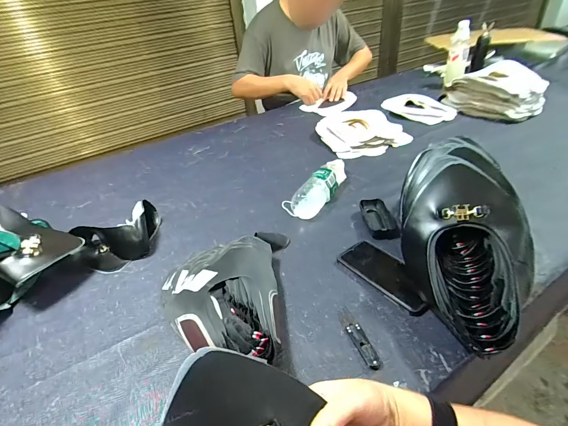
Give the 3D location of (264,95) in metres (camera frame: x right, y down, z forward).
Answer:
(-0.078, -0.474, 1.296)

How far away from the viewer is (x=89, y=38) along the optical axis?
1.82m

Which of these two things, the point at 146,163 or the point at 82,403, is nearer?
the point at 82,403

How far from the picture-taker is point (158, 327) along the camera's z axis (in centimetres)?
49.3

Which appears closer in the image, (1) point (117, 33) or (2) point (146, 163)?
(2) point (146, 163)

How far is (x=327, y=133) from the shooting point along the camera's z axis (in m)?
0.98

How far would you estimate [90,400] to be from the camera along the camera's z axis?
1.351 ft

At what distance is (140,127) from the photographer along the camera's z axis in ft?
6.66

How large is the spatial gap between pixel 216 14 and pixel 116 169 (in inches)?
58.41

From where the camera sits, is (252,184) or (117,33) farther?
(117,33)

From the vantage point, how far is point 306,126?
3.567 feet

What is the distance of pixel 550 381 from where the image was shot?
102.9 cm

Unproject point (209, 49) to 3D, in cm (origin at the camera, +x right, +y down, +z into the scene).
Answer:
(-47.7, -104.0, 204.8)

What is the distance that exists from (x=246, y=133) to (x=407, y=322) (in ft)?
2.67

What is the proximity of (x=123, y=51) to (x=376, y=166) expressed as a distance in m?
1.82

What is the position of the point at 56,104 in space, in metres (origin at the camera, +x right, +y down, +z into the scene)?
(-1.307, -0.623, 1.849)

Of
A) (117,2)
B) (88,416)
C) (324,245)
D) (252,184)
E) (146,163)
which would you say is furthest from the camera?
(117,2)

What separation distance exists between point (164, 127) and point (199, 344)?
77.03 inches

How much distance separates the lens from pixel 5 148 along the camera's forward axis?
1.81 meters

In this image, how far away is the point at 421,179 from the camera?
537 millimetres

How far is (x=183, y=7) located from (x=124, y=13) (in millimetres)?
334

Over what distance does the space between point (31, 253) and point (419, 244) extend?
0.63m

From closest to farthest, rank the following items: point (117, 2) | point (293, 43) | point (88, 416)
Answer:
point (88, 416) → point (293, 43) → point (117, 2)
